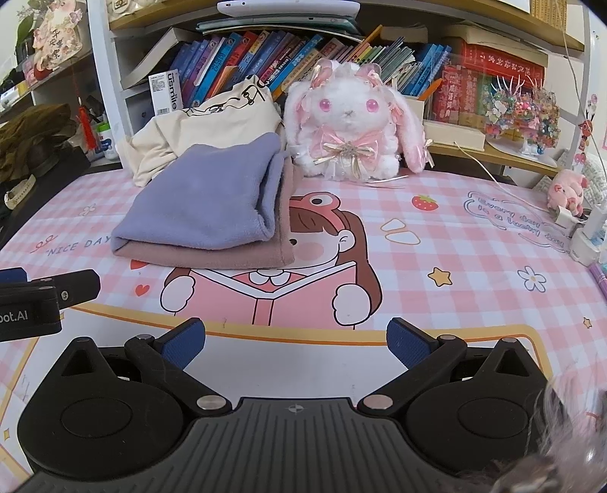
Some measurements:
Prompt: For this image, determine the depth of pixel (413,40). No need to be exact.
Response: about 389 mm

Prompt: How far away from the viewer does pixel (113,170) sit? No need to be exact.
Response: about 520 mm

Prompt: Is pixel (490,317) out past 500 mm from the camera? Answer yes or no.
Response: no

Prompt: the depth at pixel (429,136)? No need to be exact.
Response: about 413 mm

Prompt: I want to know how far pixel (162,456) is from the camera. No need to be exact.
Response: about 37 mm

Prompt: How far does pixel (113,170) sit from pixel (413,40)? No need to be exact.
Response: about 679 mm

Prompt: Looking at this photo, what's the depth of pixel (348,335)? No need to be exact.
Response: about 208 mm

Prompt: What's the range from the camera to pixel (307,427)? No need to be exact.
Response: about 49 mm

